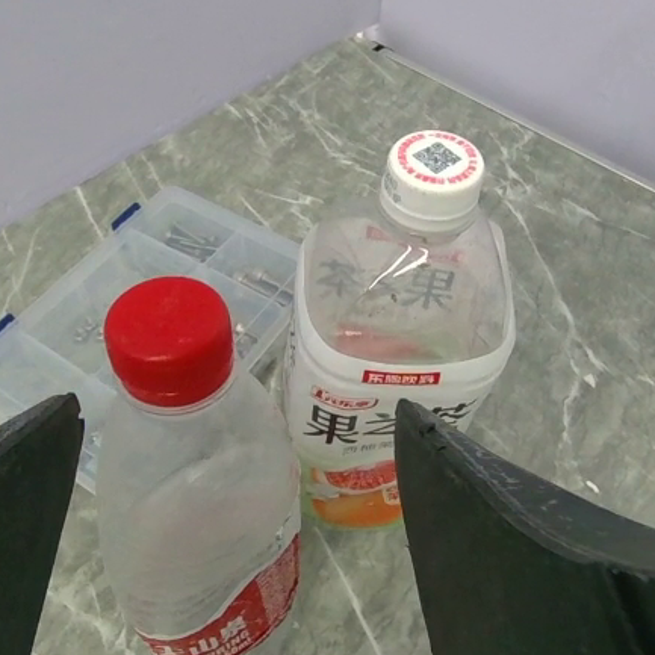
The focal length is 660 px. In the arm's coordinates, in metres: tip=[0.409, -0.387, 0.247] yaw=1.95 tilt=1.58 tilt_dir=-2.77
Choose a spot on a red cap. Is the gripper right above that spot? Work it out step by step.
Red cap: pixel (168, 332)
Spot straight below the gripper: (247, 561)
Offset right in the image ≈ -0.016 m
Offset up in the image ≈ 0.018 m
Image right, in the arm's axes = (cos(yaw), sin(yaw)) = (cos(1.95), sin(1.95)) = (-0.370, 0.929)
Image up, in the arm's axes = (-sin(yaw), cos(yaw)) = (-0.929, -0.370)
Move = offset right × image right + offset up × image up = -0.016 × (-0.370, 0.929) + 0.018 × (-0.929, -0.370) = (-0.011, -0.022) m
Goal = tip + move = (0.409, -0.387) + (-0.011, -0.022) = (0.398, -0.409) m
Distance to move = √((-0.011)² + (-0.022)²) = 0.025 m
Lined up (within 0.02 m)? 0.025 ≥ 0.02, so no
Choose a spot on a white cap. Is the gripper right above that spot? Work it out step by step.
White cap: pixel (431, 182)
Spot straight below the gripper: (247, 561)
Offset right in the image ≈ 0.055 m
Offset up in the image ≈ 0.076 m
Image right, in the arm's axes = (cos(yaw), sin(yaw)) = (cos(1.95), sin(1.95)) = (-0.370, 0.929)
Image up, in the arm's axes = (-sin(yaw), cos(yaw)) = (-0.929, -0.370)
Move = offset right × image right + offset up × image up = 0.055 × (-0.370, 0.929) + 0.076 × (-0.929, -0.370) = (-0.091, 0.023) m
Goal = tip + move = (0.409, -0.387) + (-0.091, 0.023) = (0.318, -0.364) m
Distance to move = √((-0.091)² + 0.023²) = 0.094 m
Lined up (within 0.02 m)? 0.094 ≥ 0.02, so no
